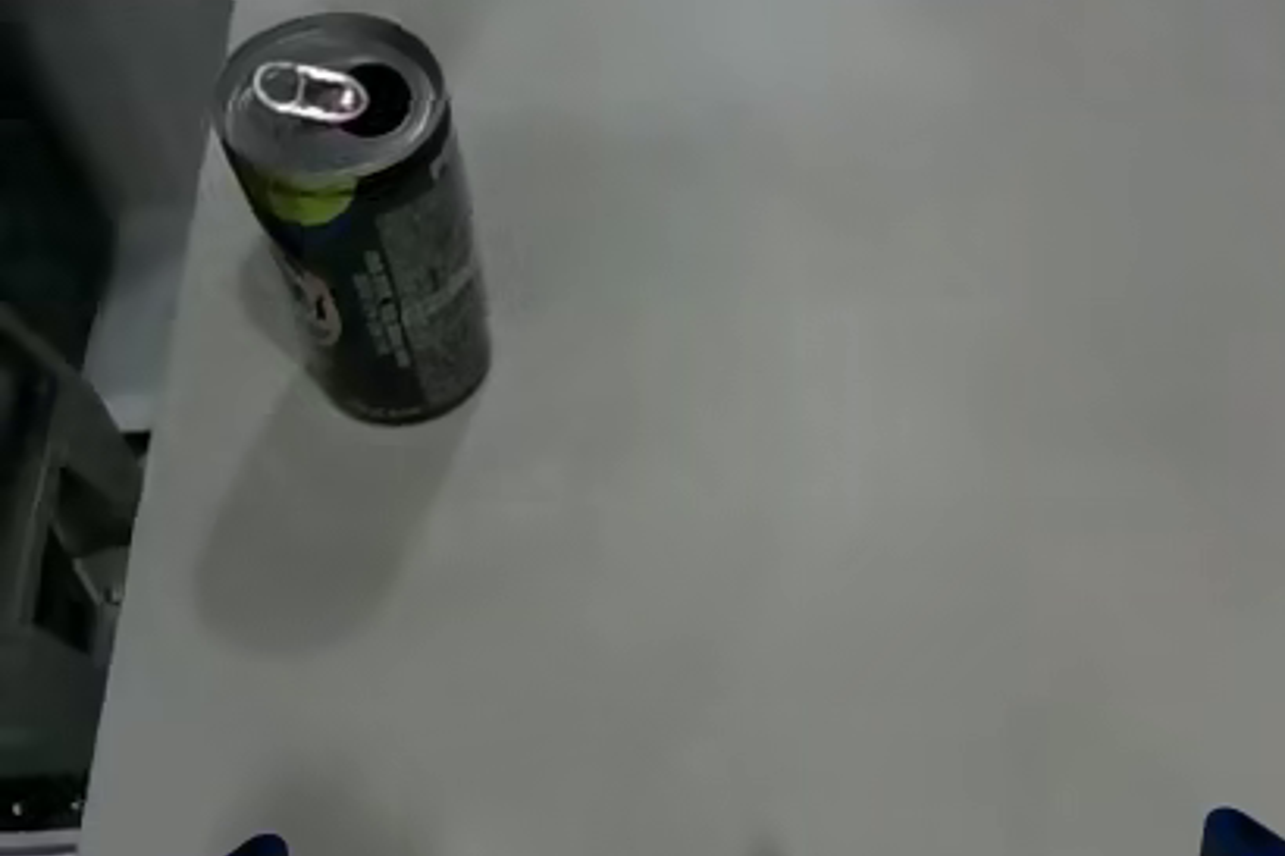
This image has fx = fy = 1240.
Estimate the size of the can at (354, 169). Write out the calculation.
Physical size ≈ 10.8 cm
Edge pixels: (296, 21), (450, 409)
Size in the image = sqrt((450 - 296)^2 + (409 - 21)^2) = 417 px
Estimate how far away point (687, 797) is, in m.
0.31
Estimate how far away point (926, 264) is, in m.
0.40
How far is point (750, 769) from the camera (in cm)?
31.5
